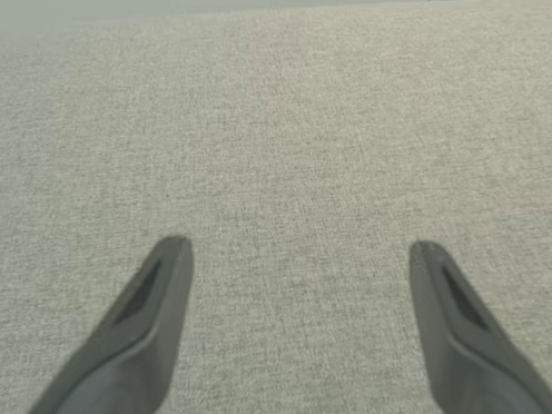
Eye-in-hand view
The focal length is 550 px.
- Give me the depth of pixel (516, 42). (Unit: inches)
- Pixel (516, 42) sits 13.3 inches from the camera.
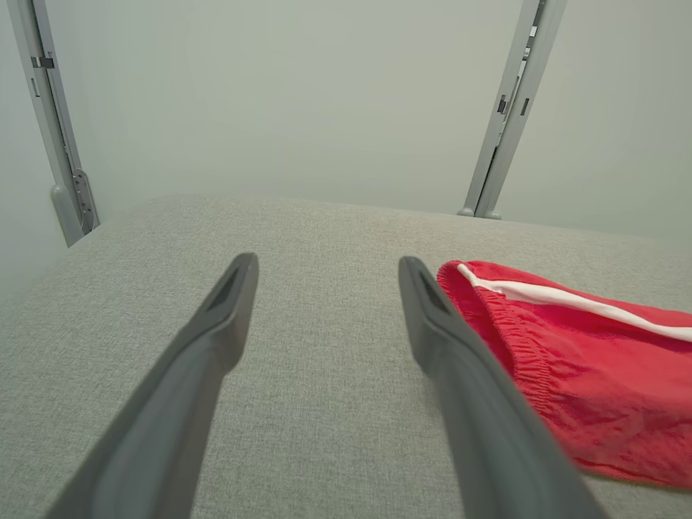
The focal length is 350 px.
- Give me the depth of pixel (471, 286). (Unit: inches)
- Pixel (471, 286) sits 10.9 inches from the camera.
